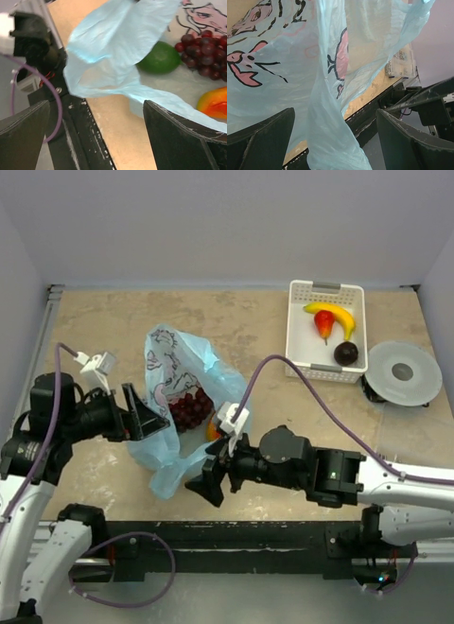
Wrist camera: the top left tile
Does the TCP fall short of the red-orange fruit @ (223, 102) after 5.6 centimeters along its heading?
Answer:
yes
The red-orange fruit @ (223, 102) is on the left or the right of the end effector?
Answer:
right
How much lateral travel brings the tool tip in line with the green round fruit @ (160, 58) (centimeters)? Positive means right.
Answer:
12.2
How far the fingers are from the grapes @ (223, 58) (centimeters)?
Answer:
27.5
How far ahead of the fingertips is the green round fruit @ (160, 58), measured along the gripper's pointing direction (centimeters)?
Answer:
17.2
